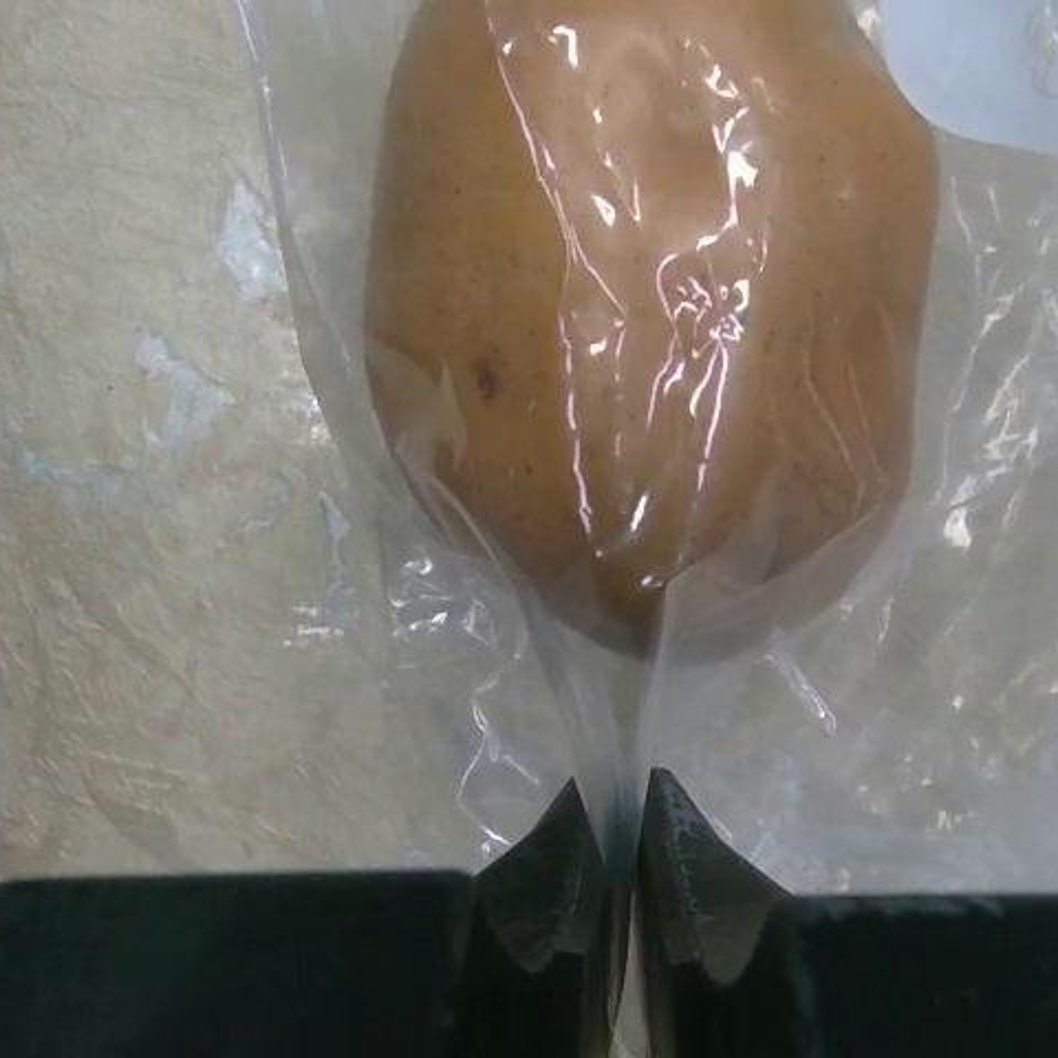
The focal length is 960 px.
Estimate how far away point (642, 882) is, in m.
0.09
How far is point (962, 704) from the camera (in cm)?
16.3
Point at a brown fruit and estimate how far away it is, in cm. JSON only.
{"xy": [655, 210], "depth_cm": 9.9}
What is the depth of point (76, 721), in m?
0.16
